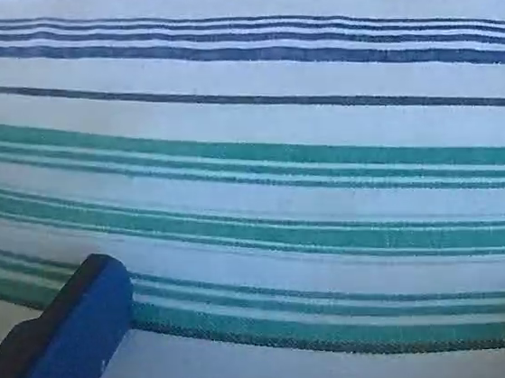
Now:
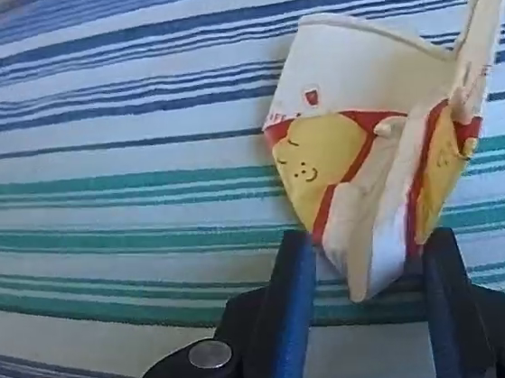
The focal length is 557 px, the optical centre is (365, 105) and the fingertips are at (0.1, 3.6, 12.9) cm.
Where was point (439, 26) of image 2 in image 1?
[358, 9]
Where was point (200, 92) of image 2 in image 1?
[87, 43]
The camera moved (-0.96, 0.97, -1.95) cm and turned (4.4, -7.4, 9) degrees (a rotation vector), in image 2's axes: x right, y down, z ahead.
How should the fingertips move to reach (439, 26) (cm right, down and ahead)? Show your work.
Match in image 1: (358, 9)
Lens distortion: small
Without the rotation = (358, 9) rotated by (-4.4, 7.4, -9) degrees = (418, 49)
Parallax in y = 49 - 26 = 23 px
Pixels from centre = 49 - 105 = -56 px
Depth = (focal length · move down - pixels from centre · move ahead) / parallax = (557 · 0.97 - (-56) · (-1.95)) / 23 = (540.29 - 109.2) / 23 = 431.09 / 23 = 18.7 cm
Right of the camera = (x - centre x) · depth / focal length = (439 - 365) · 18.7 / 557 = 2.5 cm
Down from the camera = (y - centre y) · depth / focal length = (26 - 105) · 18.7 / 557 = -2.7 cm
Offset = (right, down, depth) - fingertips = (2.5, -2.7, 18.7) - (0.1, 3.6, 12.9) = (2.4, -6.3, 5.8) cm
Would the fingertips close on that exact spot? no
